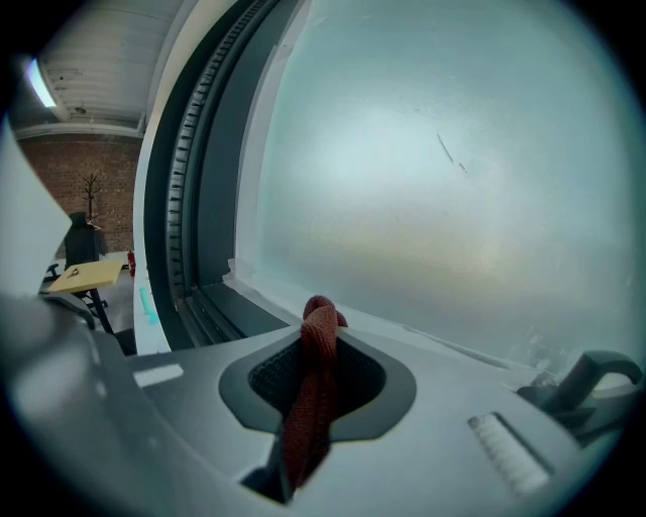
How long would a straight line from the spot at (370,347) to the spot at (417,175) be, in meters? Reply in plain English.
The straight-line distance between the spot at (370,347) and the spot at (417,175) is 0.107 m.

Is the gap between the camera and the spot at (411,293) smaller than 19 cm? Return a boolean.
True

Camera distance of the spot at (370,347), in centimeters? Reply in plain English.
The camera sees the spot at (370,347) at a depth of 7.3 cm.

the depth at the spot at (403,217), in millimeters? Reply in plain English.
In camera coordinates, the spot at (403,217) has a depth of 91 mm.

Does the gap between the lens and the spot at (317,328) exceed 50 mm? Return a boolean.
True

